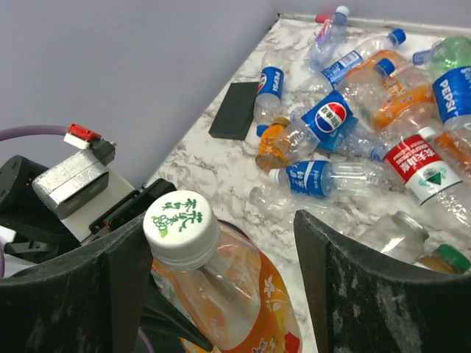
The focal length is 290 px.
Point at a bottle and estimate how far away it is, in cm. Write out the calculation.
Location: (333, 34)
Edges: (319, 34), (339, 45)
Span in pixels = √((339 - 319)² + (45 - 34)²) = 23 px
Real span ≈ 5.5 cm
Depth = focal length × real span / span in pixels = 290 × 5.5 / 23 = 69.3 cm
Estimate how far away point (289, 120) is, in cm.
65.3
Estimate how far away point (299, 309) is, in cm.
47.2
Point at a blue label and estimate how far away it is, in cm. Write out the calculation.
Location: (270, 84)
Edges: (259, 80), (282, 83)
Span in pixels = √((282 - 259)² + (83 - 80)²) = 23 px
Real span ≈ 5.3 cm
Depth = focal length × real span / span in pixels = 290 × 5.3 / 23 = 66.8 cm
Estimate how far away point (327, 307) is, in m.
0.10
